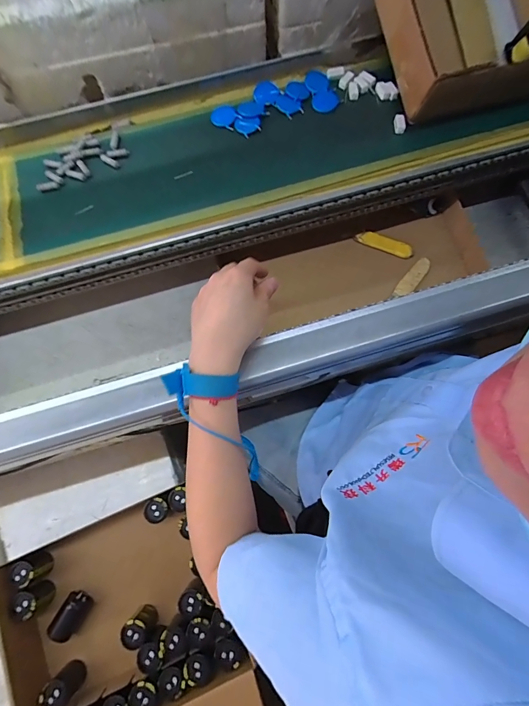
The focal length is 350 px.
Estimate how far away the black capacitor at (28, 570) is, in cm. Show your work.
Opposite edges: (10, 581), (52, 555)
Physical size ≈ 7.1 cm
Size in the image = √((52 - 10)² + (581 - 555)²) = 49 px
Distance = focal length × physical size / size in the image = 350 × 7.1 / 49 = 50.7 cm
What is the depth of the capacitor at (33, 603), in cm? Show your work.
Opposite edges: (11, 613), (55, 588)
Physical size ≈ 7.2 cm
Size in the image = √((55 - 11)² + (613 - 588)²) = 51 px
Distance = focal length × physical size / size in the image = 350 × 7.2 / 51 = 49.4 cm
